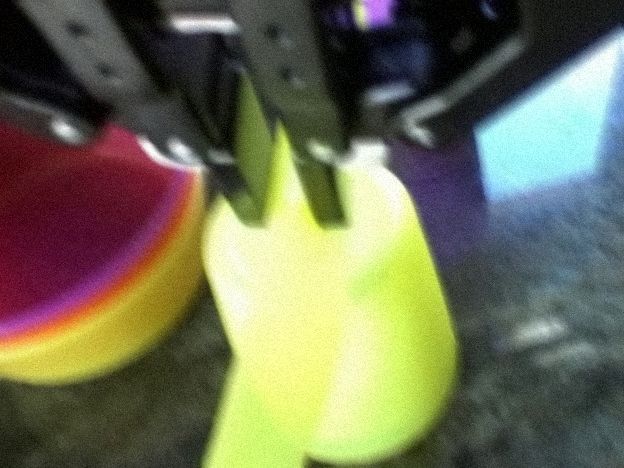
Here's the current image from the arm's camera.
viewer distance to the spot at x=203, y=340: 26.7 centimeters
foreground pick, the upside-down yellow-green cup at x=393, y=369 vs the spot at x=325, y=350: the spot at x=325, y=350
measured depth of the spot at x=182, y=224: 23.5 centimeters
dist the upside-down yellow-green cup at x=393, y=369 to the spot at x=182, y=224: 8.7 centimeters
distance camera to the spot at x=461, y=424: 22.6 centimeters
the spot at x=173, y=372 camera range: 26.1 centimeters
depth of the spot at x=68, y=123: 12.6 centimeters
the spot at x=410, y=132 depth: 11.8 centimeters
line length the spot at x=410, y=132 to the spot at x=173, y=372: 17.2 centimeters
